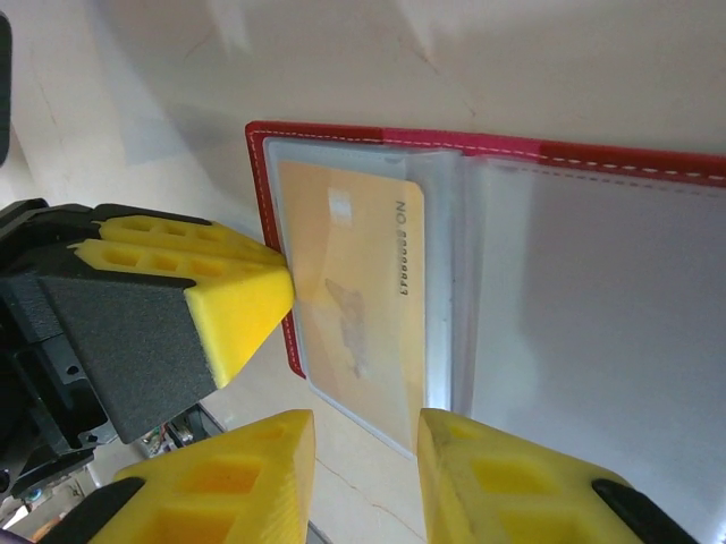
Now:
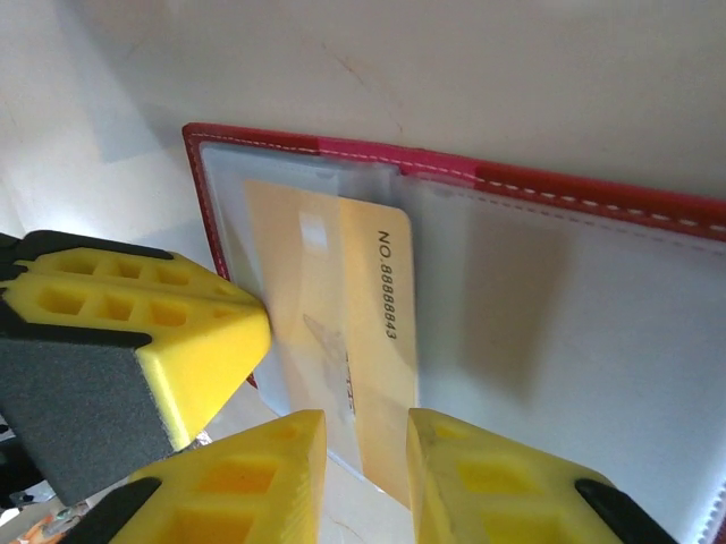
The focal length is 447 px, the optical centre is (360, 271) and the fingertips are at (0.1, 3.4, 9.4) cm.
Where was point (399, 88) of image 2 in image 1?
[472, 77]
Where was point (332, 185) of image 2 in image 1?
[400, 168]
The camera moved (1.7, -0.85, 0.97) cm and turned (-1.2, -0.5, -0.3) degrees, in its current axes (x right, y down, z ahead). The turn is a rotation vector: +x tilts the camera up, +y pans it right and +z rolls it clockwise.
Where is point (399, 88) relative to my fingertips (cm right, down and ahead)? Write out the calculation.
In image 1: (472, 77)
Lens distortion: small
Corrected for the turn = (472, 77) rotated by (1.2, 0.5, 0.3) degrees = (478, 66)
Disparity in x = 478 − 399 = 79 px
Pixels from centre = 478 − 360 = 118 px
Depth = (focal length × move right − pixels from centre × move ahead) ÷ disparity = (447 × 1.7 − 118 × 0.97) ÷ 79 = (759.9 − 114.46) ÷ 79 = 645.44 ÷ 79 = 8.2 cm
Right of the camera = (x − centre x) × depth ÷ focal length = (399 − 360) × 8.2 ÷ 447 = 0.7 cm
Down from the camera = (y − centre y) × depth ÷ focal length = (88 − 271) × 8.2 ÷ 447 = -3.4 cm
From the fingertips = (right, down, depth) − fingertips = (0.7, -3.4, 8.2) − (0.1, 3.4, 9.4) = (0.6, -6.8, -1.2) cm
If I closed now, would that point be between the fingertips? no
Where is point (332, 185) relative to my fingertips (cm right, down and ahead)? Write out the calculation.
In image 1: (400, 168)
Lens distortion: small
Corrected for the turn = (400, 168) rotated by (1.2, 0.5, 0.3) degrees = (405, 158)
Disparity in x = 405 − 332 = 73 px
Pixels from centre = 405 − 360 = 45 px
Depth = (focal length × move right − pixels from centre × move ahead) ÷ disparity = (447 × 1.7 − 45 × 0.97) ÷ 73 = (759.9 − 43.65) ÷ 73 = 716.25 ÷ 73 = 9.8 cm
Right of the camera = (x − centre x) × depth ÷ focal length = (332 − 360) × 9.8 ÷ 447 = -0.6 cm
Down from the camera = (y − centre y) × depth ÷ focal length = (185 − 271) × 9.8 ÷ 447 = -1.9 cm
From the fingertips = (right, down, depth) − fingertips = (-0.6, -1.9, 9.8) − (0.1, 3.4, 9.4) = (-0.7, -5.3, 0.4) cm
If I closed now, would that point be between the fingertips? no
